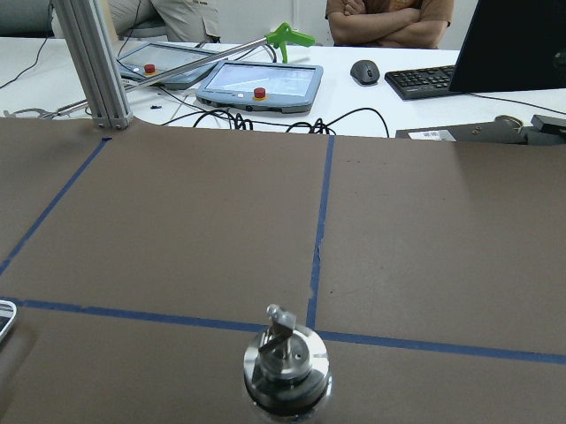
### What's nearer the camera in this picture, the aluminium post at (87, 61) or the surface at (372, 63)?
The aluminium post at (87, 61).

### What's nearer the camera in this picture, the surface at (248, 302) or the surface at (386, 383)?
The surface at (386, 383).

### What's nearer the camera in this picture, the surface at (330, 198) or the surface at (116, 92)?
The surface at (330, 198).

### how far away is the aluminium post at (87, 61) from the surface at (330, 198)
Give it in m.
0.450 m.

